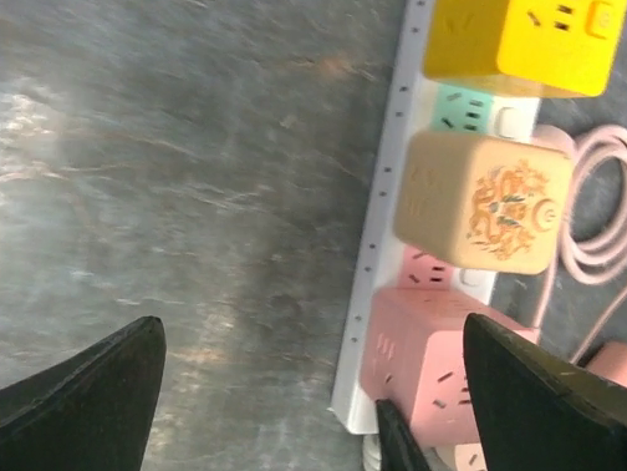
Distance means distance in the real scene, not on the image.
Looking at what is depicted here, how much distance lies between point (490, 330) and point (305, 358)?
20.1cm

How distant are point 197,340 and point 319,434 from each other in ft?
0.338

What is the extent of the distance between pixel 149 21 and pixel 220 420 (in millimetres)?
212

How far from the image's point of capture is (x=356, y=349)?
0.304 meters

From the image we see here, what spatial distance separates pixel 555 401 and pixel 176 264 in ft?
0.719

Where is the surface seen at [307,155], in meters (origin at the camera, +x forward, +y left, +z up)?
(0.288, 0.003, 0.042)

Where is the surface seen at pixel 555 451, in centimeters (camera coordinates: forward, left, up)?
(9.0, -4.1, -3.7)

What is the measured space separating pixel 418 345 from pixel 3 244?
196mm

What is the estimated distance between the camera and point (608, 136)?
1.106ft

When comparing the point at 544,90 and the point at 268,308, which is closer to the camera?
the point at 544,90

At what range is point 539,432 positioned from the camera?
0.096 m

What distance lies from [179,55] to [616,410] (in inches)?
9.22

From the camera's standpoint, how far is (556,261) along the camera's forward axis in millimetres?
355

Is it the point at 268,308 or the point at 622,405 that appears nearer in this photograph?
the point at 622,405

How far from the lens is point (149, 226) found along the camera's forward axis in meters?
0.268

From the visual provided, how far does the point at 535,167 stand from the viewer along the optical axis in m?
0.230

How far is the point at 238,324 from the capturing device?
296 millimetres

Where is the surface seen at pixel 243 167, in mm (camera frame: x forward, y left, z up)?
(278, 36, 35)

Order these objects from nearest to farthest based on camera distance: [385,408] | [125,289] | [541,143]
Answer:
[385,408], [125,289], [541,143]

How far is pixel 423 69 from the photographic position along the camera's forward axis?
0.864 feet

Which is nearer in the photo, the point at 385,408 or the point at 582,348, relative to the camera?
the point at 385,408

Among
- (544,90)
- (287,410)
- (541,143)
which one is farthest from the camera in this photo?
(287,410)

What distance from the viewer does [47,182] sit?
0.816ft
